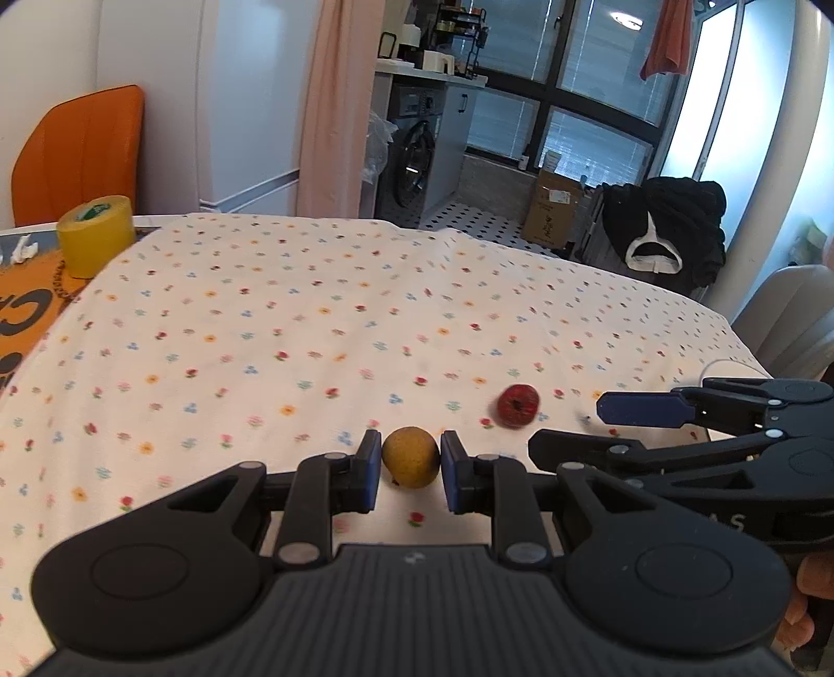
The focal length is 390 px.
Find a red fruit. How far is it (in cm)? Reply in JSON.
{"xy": [516, 408], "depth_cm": 20.4}
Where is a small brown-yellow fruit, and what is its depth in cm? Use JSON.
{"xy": [409, 450], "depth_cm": 14.7}
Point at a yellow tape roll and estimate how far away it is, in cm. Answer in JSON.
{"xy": [94, 231], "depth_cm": 23.4}
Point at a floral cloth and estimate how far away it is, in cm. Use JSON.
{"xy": [233, 339], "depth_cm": 22.6}
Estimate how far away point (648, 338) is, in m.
0.318
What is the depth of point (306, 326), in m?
0.246
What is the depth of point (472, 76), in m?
2.042
